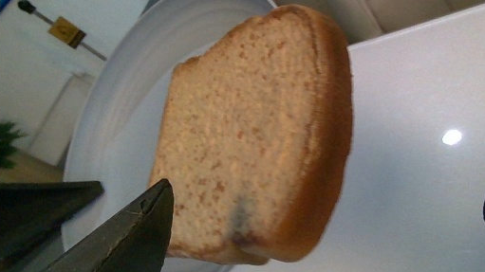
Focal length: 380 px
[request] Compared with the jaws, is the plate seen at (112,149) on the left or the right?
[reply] Left, judging by the image.
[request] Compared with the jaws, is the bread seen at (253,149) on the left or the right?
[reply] Left, judging by the image.
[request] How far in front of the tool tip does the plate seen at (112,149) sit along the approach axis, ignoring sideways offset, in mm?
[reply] Looks like 146 millimetres.
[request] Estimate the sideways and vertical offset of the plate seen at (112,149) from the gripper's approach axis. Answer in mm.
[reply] Move 142 millimetres to the left and 92 millimetres down.
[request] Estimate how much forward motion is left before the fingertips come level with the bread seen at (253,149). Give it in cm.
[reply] It's 3.8 centimetres.
